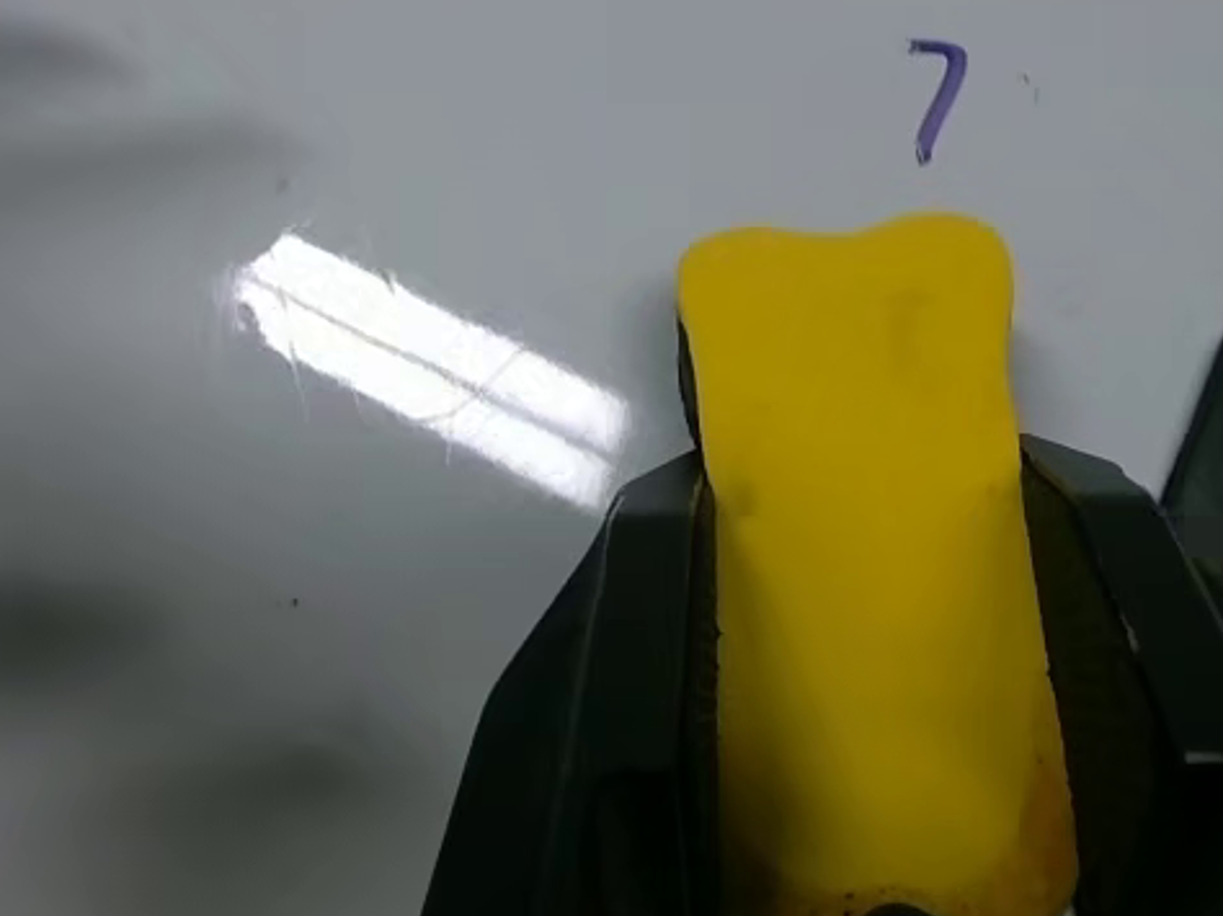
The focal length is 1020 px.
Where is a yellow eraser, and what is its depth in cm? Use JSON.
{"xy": [863, 550], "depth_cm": 9.3}
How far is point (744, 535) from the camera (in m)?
0.094
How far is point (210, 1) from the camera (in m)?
0.130
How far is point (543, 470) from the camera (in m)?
0.114
